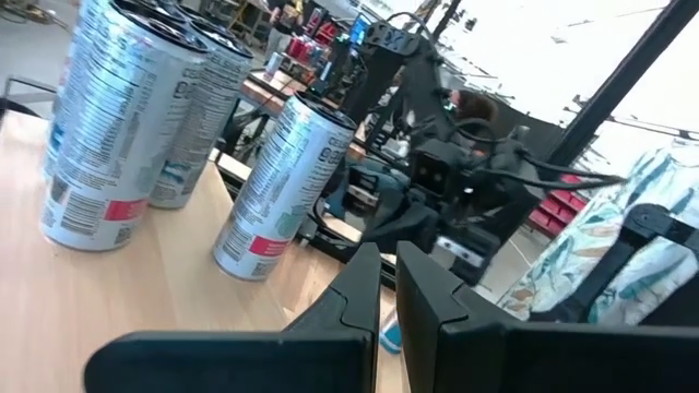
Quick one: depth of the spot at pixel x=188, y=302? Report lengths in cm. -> 25.1 cm
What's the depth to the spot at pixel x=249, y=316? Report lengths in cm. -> 27.2 cm
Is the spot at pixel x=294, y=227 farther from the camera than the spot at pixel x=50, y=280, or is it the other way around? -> the spot at pixel x=294, y=227
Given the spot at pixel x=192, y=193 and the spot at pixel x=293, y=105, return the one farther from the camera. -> the spot at pixel x=192, y=193
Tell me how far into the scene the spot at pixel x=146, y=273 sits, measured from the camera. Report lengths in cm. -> 25.3 cm
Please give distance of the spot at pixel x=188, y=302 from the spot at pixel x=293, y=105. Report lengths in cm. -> 16.0 cm
